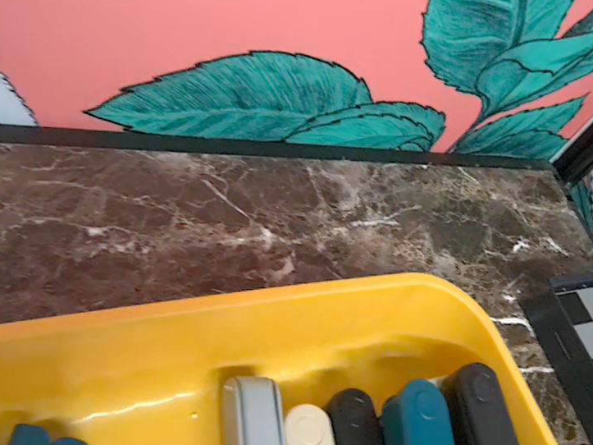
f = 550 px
(1) Depth reading at point 11,112 in mm? Answer in JSON.
Solution: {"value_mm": 412}
(2) depth of point 467,435
(in mm) Answer in JSON.
Solution: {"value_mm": 304}
(3) What's nearer the camera in this picture, point 575,394 or point 558,135? Answer in JSON.
Solution: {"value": "point 575,394"}
(4) How much farther away does point 563,142 sit than point 458,54 in mm? Answer in JSON.
Solution: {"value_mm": 160}
(5) need distance point 458,54 to point 221,419
(in mm) Answer in JSON.
Solution: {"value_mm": 362}
(6) How far does the camera sit from point 221,419 in mm? Answer in JSON.
Solution: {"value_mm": 316}
(7) How long would a straight line from point 575,394 to point 563,142 be in mm? Answer in JSON.
Solution: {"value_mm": 338}
